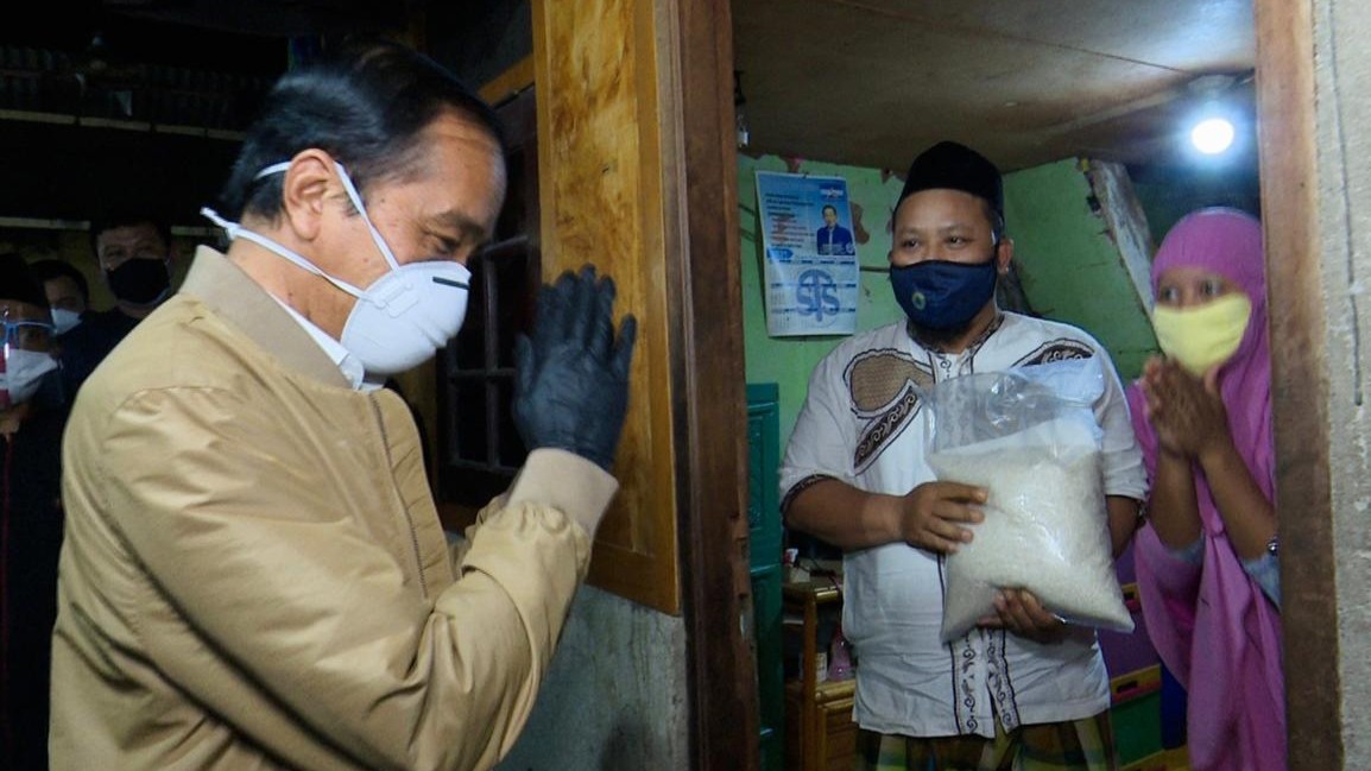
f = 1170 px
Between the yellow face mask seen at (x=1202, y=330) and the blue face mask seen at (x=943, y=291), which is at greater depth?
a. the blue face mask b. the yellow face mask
a. the blue face mask
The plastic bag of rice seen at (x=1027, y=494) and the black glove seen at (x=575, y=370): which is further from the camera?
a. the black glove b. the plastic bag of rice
b. the plastic bag of rice
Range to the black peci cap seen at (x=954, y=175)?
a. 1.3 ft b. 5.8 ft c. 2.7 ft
b. 5.8 ft
